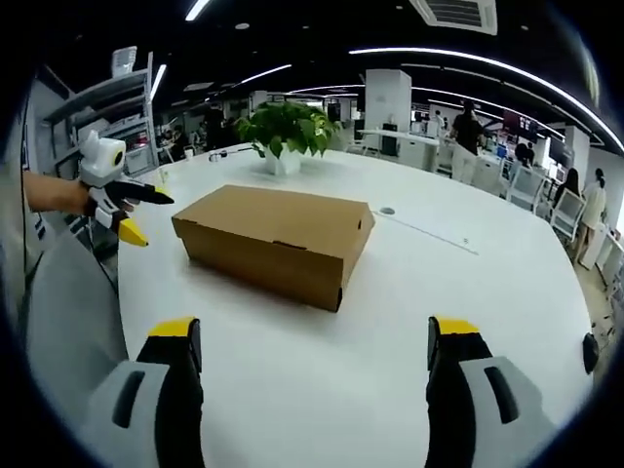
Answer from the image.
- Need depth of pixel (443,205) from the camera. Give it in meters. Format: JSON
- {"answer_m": 0.537}
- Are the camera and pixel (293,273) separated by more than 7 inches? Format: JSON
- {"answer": true}
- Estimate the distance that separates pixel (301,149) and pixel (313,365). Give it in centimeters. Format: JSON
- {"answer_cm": 66.5}
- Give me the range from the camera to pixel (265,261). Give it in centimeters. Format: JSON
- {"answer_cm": 24.7}
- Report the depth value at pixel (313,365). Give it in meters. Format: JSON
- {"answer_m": 0.188}
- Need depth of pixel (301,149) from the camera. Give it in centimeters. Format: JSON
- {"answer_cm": 69.1}
